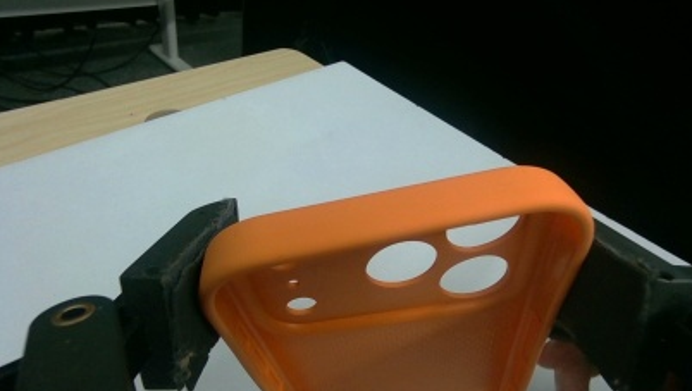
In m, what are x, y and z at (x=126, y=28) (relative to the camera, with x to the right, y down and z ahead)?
(-1.050, -0.799, 1.795)

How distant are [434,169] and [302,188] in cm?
14.4

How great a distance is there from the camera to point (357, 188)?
1.101 ft

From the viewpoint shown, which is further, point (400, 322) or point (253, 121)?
point (253, 121)

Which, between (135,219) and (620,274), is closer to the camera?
(620,274)

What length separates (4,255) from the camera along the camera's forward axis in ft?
0.725

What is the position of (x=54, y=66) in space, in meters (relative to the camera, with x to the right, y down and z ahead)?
(-1.144, -0.507, 1.474)

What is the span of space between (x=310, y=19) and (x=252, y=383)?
1469mm

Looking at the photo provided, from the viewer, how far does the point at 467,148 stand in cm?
42.4

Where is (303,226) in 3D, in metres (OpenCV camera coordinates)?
(-0.007, 0.006, 0.067)

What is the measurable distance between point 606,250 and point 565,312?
0.064 ft

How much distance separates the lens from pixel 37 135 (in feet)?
1.066

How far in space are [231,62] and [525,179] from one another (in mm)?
489

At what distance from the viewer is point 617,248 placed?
0.225 feet

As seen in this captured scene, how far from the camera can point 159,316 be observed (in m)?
0.066

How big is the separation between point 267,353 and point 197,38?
83.42 inches

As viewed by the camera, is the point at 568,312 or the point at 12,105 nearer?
the point at 568,312

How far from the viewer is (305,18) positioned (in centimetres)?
145.9

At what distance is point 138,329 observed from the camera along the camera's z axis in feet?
0.215

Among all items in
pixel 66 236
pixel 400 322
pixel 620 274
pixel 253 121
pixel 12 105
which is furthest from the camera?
pixel 12 105

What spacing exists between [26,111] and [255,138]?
0.209 metres

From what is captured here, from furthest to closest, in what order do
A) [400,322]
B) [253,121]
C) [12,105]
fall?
[12,105], [253,121], [400,322]

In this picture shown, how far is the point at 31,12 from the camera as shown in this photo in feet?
4.133
